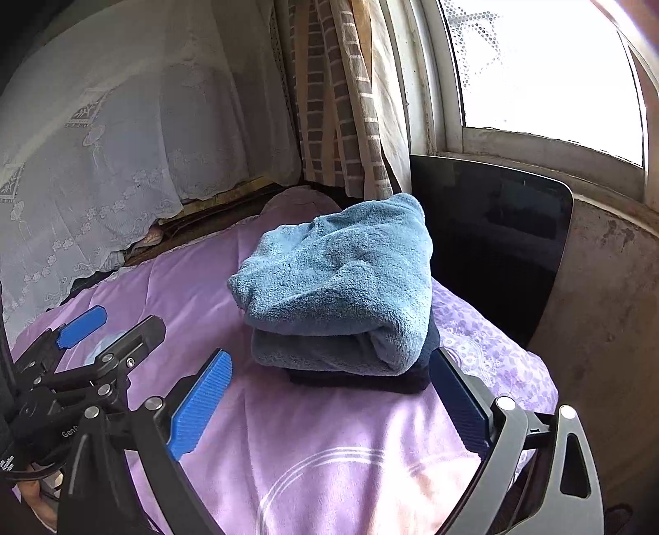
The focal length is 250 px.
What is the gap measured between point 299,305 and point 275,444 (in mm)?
148

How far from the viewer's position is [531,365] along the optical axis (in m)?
0.22

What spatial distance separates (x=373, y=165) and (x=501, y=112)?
36.7 cm

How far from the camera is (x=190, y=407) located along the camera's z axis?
0.07 meters

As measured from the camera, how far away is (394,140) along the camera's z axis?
463 millimetres

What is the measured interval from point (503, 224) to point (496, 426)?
18.45 inches

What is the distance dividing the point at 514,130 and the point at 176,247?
3.130ft

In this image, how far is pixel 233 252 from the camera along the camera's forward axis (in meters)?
0.55

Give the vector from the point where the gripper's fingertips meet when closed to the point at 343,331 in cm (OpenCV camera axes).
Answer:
(0.8, 0.4, 6.3)

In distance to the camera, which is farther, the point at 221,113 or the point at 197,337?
the point at 221,113

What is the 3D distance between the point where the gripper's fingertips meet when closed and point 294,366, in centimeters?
11.3

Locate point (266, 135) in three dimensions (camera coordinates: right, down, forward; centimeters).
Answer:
(-22.6, -49.9, 75.4)

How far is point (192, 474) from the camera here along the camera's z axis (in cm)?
17.5

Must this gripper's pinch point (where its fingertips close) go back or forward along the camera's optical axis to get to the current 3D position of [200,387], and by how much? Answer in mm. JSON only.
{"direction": "back", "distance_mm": 46}

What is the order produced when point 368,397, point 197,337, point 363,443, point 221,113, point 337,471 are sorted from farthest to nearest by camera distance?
point 221,113 > point 197,337 > point 368,397 > point 363,443 > point 337,471

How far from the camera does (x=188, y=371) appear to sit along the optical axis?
0.30 meters

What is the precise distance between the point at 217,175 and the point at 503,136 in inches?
32.04

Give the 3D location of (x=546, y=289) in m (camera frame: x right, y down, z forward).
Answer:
(0.416, 0.019, 0.358)

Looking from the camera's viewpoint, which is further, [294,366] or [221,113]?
[221,113]

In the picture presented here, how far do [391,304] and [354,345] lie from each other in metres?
0.05

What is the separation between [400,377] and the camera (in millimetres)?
248

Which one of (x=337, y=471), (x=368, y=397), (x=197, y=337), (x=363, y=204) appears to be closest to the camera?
(x=337, y=471)

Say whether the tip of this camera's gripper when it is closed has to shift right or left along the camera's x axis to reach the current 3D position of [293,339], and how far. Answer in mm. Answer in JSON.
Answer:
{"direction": "left", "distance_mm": 37}

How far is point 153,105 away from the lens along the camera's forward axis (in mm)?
495

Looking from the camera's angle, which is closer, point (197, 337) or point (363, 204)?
point (363, 204)

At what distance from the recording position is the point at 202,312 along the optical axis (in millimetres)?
418

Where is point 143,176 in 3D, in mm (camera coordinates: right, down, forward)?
(-582, -319, 571)
